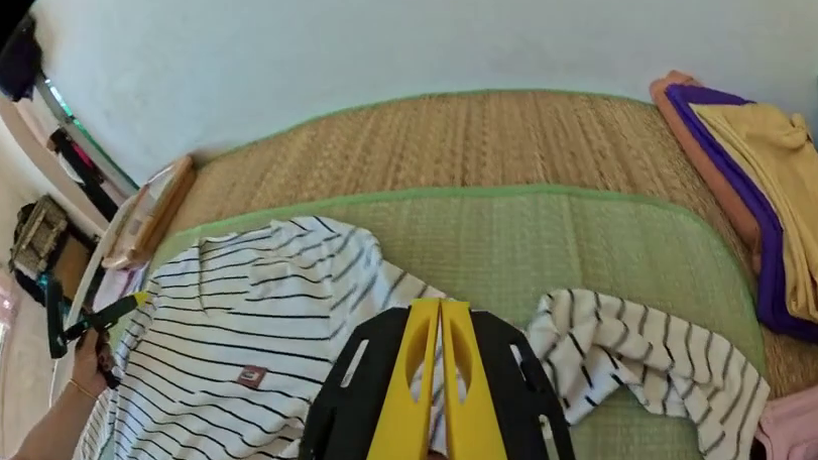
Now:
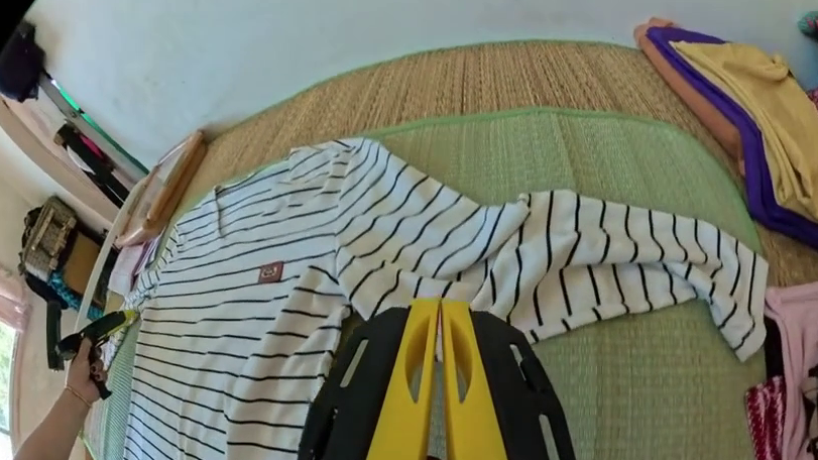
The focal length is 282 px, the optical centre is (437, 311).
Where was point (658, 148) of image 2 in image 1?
[672, 241]
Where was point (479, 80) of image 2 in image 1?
[484, 140]
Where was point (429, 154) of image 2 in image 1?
[425, 237]
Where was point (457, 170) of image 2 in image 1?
[455, 262]
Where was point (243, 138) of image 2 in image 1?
[231, 173]
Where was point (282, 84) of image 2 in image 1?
[274, 117]
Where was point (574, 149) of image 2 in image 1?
[584, 245]
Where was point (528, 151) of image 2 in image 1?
[534, 245]
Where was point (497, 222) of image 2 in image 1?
hidden
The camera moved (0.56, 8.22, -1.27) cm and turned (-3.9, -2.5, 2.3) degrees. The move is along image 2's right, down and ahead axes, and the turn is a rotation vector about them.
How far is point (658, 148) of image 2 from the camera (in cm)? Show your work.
Match in image 1: (672, 241)
Lens distortion: too large to triangulate
Depth by eye ≈ 22.4 cm
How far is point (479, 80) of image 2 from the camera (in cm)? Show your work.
Match in image 1: (484, 140)
Lens distortion: too large to triangulate
Depth by eye ≈ 32.8 cm
